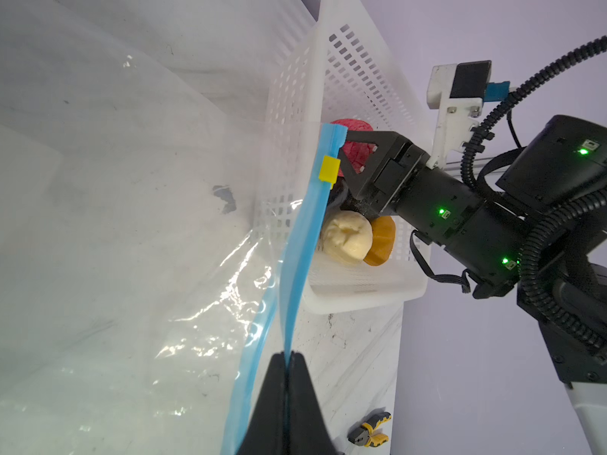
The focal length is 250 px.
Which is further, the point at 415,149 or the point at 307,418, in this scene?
the point at 415,149

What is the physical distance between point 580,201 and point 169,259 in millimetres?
308

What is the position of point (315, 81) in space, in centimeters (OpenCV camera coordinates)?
(0.9, -10.8, 20.3)

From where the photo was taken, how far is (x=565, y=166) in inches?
7.42

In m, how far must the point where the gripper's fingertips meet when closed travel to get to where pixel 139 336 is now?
0.163

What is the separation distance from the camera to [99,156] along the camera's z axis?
172 mm

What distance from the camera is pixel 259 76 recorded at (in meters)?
0.284

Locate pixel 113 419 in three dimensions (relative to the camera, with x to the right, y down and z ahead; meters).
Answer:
(-0.142, 0.134, 0.184)

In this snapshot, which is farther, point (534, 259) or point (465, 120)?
point (465, 120)

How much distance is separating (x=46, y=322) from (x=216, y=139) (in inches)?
7.13

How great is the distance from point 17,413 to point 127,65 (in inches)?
8.90

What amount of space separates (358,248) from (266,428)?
0.287m

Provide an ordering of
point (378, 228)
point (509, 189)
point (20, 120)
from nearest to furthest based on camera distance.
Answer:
point (20, 120)
point (509, 189)
point (378, 228)

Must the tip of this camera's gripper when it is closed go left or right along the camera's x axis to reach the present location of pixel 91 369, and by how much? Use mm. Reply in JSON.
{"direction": "left", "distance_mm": 143}

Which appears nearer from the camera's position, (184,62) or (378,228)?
(184,62)

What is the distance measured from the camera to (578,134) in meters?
0.184

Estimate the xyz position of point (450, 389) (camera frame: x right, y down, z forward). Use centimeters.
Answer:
(35.1, 36.3, 64.0)

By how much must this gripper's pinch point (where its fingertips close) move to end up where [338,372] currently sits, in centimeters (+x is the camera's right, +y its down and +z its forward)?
(6.3, 17.6, 33.8)

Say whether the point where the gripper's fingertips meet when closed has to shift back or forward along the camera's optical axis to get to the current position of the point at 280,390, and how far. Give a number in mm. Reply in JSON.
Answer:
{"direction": "back", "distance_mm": 19}

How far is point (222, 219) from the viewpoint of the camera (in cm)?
25.1

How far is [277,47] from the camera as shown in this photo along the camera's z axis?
303mm

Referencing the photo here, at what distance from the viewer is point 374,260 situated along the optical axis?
42.7 cm

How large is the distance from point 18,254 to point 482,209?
0.335m

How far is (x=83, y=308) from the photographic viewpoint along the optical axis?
168 mm

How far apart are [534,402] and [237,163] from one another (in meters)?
0.740

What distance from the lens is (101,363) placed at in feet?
0.581

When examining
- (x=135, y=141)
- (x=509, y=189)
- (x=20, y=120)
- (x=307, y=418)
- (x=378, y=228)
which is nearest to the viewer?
(x=307, y=418)
